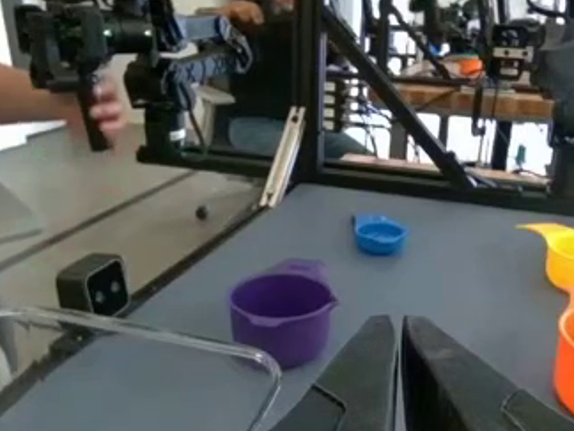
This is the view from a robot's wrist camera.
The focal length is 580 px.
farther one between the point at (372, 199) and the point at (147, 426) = the point at (372, 199)
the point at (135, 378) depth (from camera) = 410 mm
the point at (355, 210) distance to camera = 753 mm
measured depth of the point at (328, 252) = 622 mm
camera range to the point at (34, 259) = 2526 mm
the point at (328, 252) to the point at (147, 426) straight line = 306 mm
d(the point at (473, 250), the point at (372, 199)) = 213 mm
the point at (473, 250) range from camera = 620 mm
